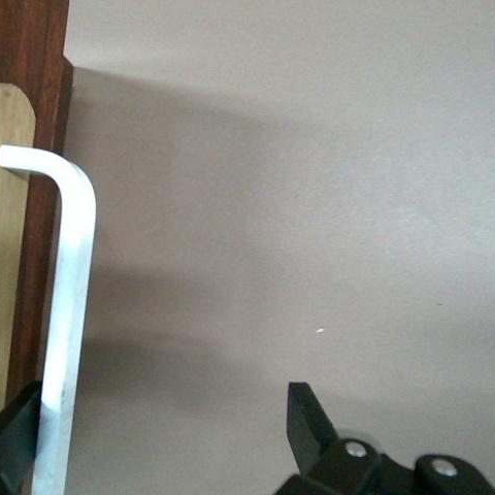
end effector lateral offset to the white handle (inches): left 1.1
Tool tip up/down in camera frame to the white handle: up
